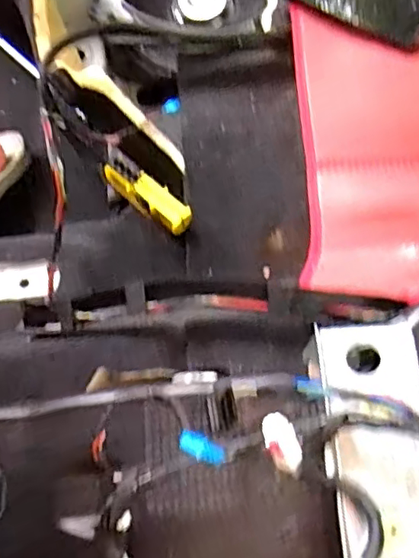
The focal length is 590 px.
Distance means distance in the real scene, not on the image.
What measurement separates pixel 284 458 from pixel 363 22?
459 mm

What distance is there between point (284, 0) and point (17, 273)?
38.3cm

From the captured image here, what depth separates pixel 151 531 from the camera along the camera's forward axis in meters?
0.33

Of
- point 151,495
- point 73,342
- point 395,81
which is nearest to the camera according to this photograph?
point 151,495

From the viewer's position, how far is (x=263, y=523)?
33.2 centimetres

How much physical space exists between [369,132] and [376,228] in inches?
4.08

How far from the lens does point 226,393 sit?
31.7 centimetres

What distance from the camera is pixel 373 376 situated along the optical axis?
328 millimetres

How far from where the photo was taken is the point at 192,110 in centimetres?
59.3

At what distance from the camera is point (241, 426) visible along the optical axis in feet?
1.09

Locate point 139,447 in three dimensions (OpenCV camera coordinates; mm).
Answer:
(-40, 96, 343)

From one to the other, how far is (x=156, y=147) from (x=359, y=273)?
0.23 meters

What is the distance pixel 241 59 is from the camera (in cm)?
60.9

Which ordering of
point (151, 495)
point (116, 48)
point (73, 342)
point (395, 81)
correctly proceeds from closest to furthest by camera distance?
point (151, 495)
point (73, 342)
point (395, 81)
point (116, 48)

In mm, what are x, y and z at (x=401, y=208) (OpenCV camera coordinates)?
(165, -60, 498)

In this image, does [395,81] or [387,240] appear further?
[395,81]

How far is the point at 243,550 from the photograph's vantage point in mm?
329

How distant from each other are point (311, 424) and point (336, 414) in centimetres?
1.4

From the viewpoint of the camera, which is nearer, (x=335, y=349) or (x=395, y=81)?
(x=335, y=349)

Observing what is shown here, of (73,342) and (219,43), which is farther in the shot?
(219,43)

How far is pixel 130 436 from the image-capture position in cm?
34.4

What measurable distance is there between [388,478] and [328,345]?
0.08 m

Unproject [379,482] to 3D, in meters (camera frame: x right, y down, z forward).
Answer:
(0.089, 0.106, 0.311)
